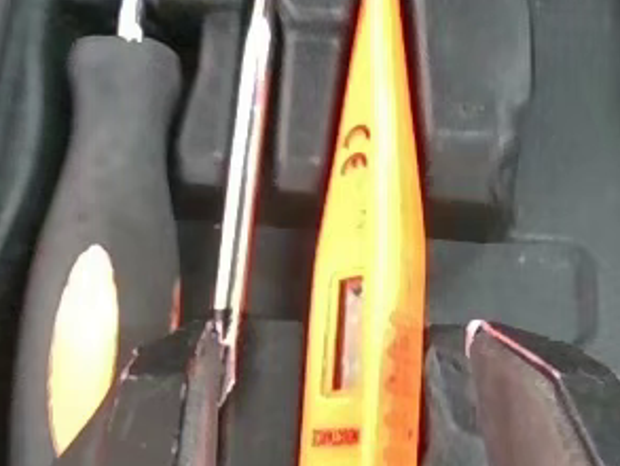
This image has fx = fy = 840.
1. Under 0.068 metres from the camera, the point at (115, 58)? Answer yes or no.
No
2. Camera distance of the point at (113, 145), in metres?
It's about 0.13 metres away.
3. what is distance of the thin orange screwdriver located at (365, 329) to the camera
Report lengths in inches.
5 inches, roughly.
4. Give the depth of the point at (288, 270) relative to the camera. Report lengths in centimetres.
About 14 centimetres.
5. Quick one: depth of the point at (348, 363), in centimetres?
12 centimetres from the camera.
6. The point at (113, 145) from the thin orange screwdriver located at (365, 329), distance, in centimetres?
Approximately 5 centimetres.
